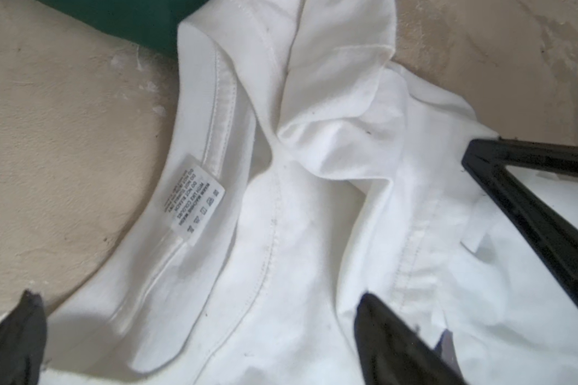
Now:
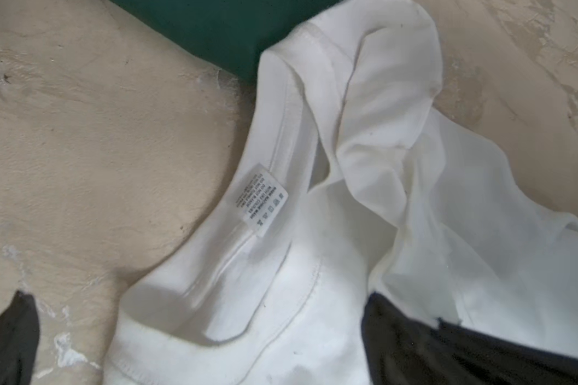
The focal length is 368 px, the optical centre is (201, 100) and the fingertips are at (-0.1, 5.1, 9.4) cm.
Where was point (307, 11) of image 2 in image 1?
out of view
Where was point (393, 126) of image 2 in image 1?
[341, 98]
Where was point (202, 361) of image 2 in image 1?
out of view
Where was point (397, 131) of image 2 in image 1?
[346, 104]
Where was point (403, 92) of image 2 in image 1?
[350, 58]
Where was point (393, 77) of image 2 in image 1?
[340, 39]
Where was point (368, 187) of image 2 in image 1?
[320, 166]
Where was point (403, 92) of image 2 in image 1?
[351, 58]
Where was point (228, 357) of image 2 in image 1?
out of view
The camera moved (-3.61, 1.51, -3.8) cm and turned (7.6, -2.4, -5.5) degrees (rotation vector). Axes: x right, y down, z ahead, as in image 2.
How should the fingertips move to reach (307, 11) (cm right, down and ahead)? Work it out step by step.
In image 1: out of view, so can't triangulate
Estimated depth ~ 23.6 cm
Right of the camera ~ 6.9 cm
Down from the camera ~ -5.4 cm
From the fingertips = (right, down, depth) - fingertips = (6.9, -5.4, 23.6) - (-0.1, 5.1, 9.4) = (7.0, -10.5, 14.2) cm
Between the fingers? no
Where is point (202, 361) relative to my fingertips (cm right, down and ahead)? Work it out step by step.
In image 1: out of view, so can't triangulate
Estimated depth ~ 17.6 cm
Right of the camera ~ 0.1 cm
Down from the camera ~ 11.7 cm
From the fingertips = (right, down, depth) - fingertips = (0.1, 11.7, 17.6) - (-0.1, 5.1, 9.4) = (0.2, 6.6, 8.2) cm
Between the fingers? no
